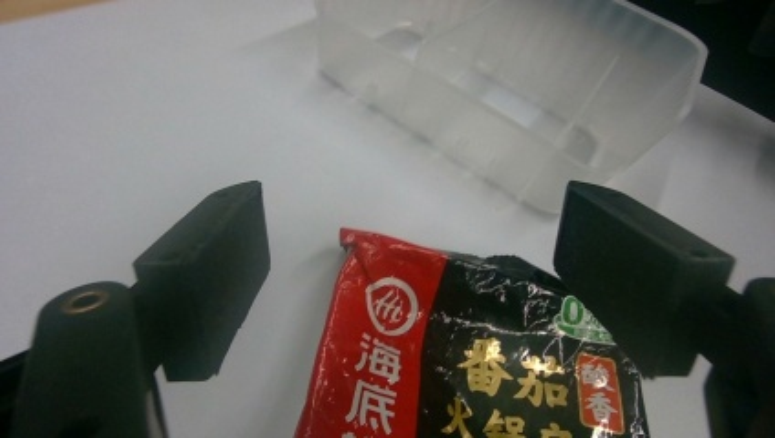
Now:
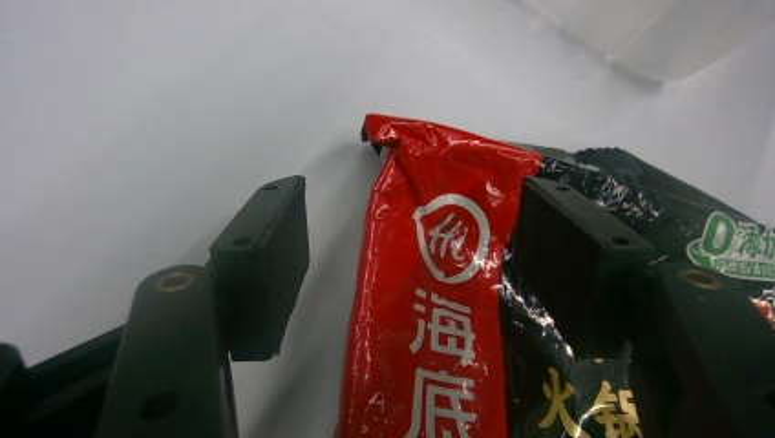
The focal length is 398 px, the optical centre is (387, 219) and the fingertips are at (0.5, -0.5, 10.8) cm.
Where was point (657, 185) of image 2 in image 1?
[538, 279]
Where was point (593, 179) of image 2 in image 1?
[483, 273]
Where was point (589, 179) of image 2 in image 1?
[481, 272]
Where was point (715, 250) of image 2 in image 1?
[572, 322]
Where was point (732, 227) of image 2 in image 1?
[581, 306]
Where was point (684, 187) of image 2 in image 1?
[554, 280]
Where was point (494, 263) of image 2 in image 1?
[420, 325]
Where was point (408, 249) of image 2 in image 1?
[360, 309]
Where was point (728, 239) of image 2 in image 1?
[580, 315]
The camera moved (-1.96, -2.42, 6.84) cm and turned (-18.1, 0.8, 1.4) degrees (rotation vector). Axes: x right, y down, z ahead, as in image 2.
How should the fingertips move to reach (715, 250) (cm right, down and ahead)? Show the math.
In image 1: (572, 322)
Lens distortion: small
With the camera's turn undone = (572, 322) rotated by (18.1, -0.8, -1.4) degrees = (561, 190)
Parallax in x = 561 - 715 = -154 px
Pixels from centre = 561 - 387 = 174 px
Depth = (focal length * move right - pixels from centre * move ahead) / parallax = (398 * (-1.96) - 174 * 6.84) / (-154) = (-780.08 - 1190.16) / (-154) = -1970.24 / (-154) = 12.8 cm
Right of the camera ≈ 10.7 cm
Down from the camera ≈ 1.0 cm
From the fingertips = (right, down, depth) - fingertips = (10.7, 1.0, 12.8) - (0.5, -0.5, 10.8) = (10.2, 1.5, 2.0) cm
Between the fingers? no
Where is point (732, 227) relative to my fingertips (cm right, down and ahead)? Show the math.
In image 1: (581, 306)
Lens distortion: small
With the camera's turn undone = (581, 306) rotated by (18.1, -0.8, -1.4) degrees = (572, 174)
Parallax in x = 572 - 732 = -160 px
Pixels from centre = 572 - 387 = 185 px
Depth = (focal length * move right - pixels from centre * move ahead) / parallax = (398 * (-1.96) - 185 * 6.84) / (-160) = (-780.08 - 1265.4) / (-160) = -2045.48 / (-160) = 12.8 cm
Right of the camera = (x - centre x) * depth / focal length = (732 - 387) * 12.8 / 398 = 11.1 cm
Down from the camera = (y - centre y) * depth / focal length = (227 - 219) * 12.8 / 398 = 0.3 cm
From the fingertips = (right, down, depth) - fingertips = (11.1, 0.3, 12.8) - (0.5, -0.5, 10.8) = (10.6, 0.8, 2.0) cm
Between the fingers? no
